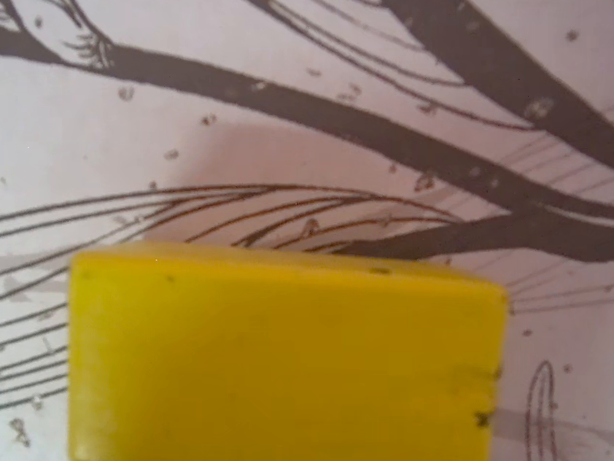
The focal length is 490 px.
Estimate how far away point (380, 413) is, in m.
0.070
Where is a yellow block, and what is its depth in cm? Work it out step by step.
Position in the image: (263, 367)
Opposite edges: (69, 349), (494, 387)
Apparent size = sqrt((494 - 69)^2 + (387 - 349)^2) = 427 px
Real size ≈ 6.1 cm
Depth = focal length * real size / apparent size = 490 * 6.1 / 427 = 7.0 cm
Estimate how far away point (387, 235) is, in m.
0.095
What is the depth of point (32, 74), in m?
0.093
